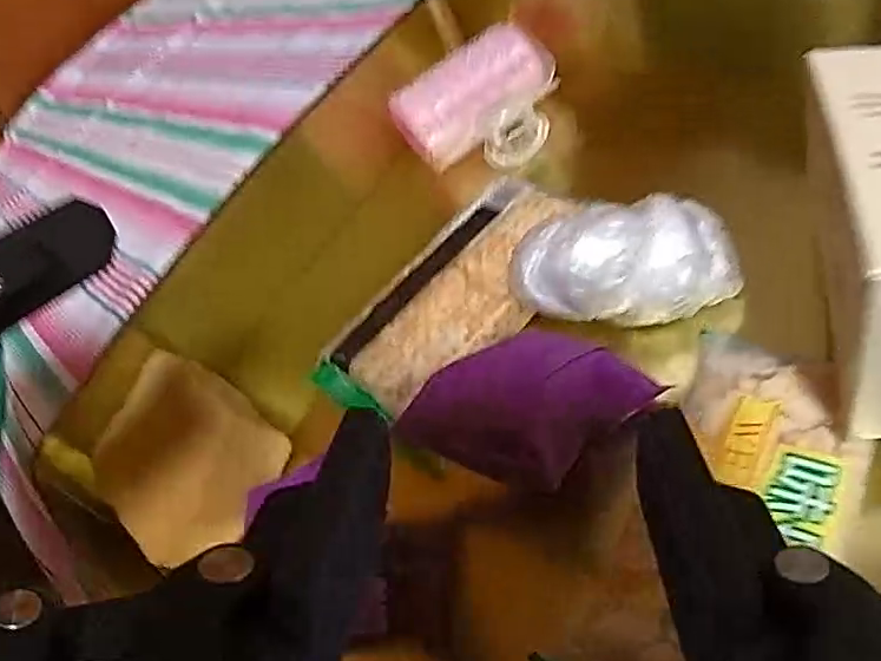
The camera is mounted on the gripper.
**Question:** Stretching a string straight from the camera to each, which of the tan sponge or the pink hair roller needs less string?
**Answer:** the tan sponge

**Question:** If a crop box centered on the pink hair roller were slid until it was centered on the tan sponge, would it slide right or left?
**Answer:** left

**Question:** If the aim is to nudge the pink hair roller so it ends up further from the tan sponge, should the gripper contact the pink hair roller on its left or right side from the camera's perspective?
**Answer:** left

**Question:** Suppose a laser rangefinder on the camera measures both. Which reflection returns sooner, the pink hair roller or the tan sponge?
**Answer:** the tan sponge

